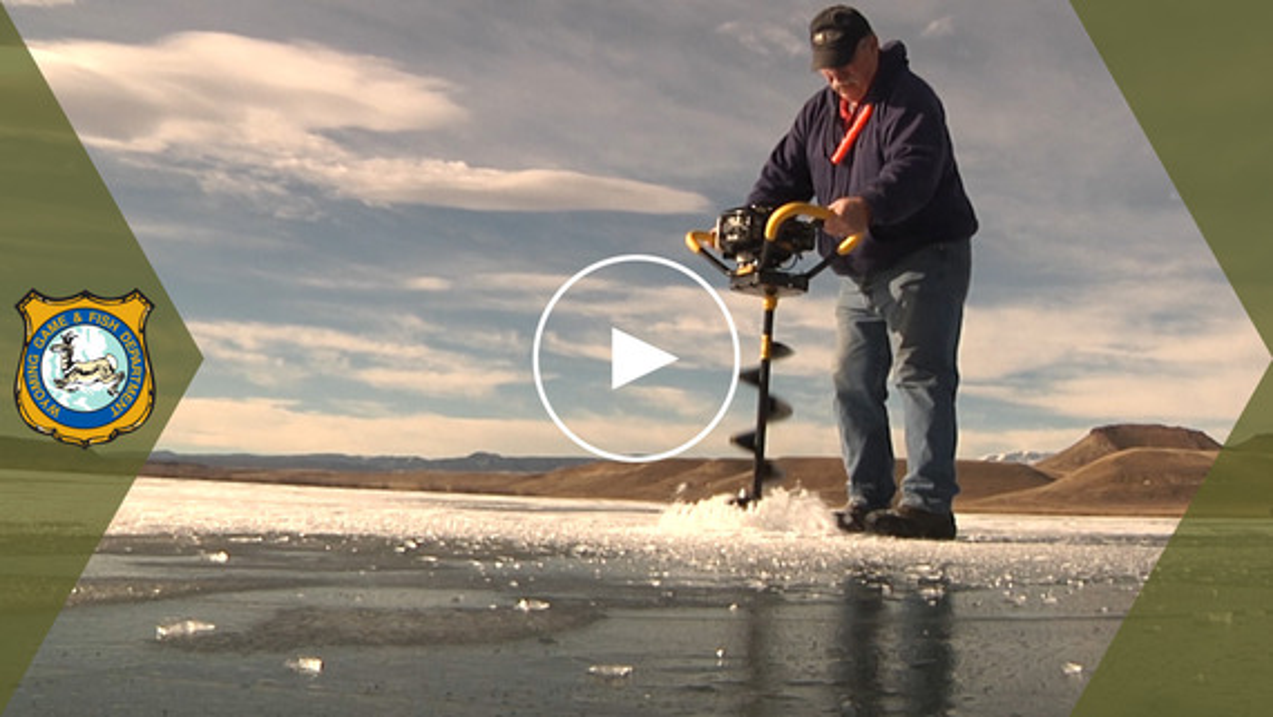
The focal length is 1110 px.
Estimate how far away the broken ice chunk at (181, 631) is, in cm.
164.7
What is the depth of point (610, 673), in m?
1.370
